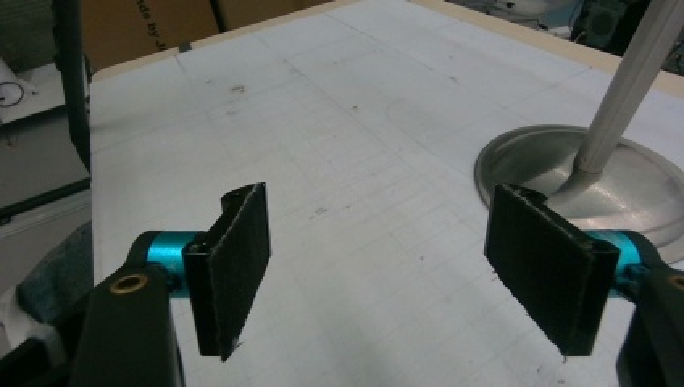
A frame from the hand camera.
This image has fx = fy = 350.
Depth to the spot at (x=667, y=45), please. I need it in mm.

180 millimeters

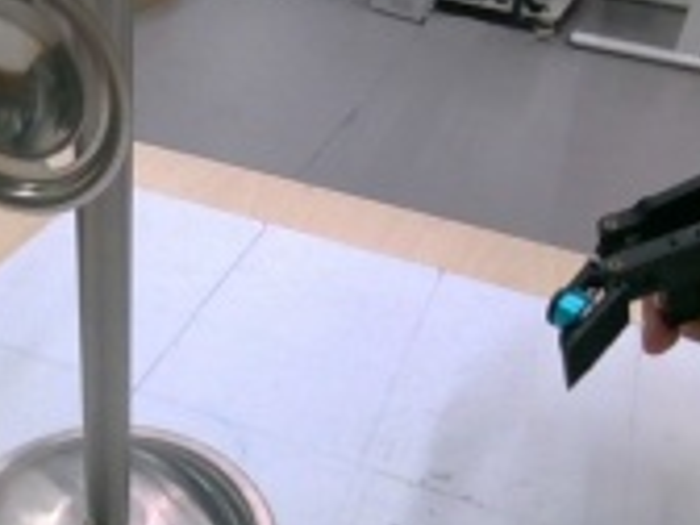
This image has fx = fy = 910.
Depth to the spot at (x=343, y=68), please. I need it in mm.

2669 millimeters

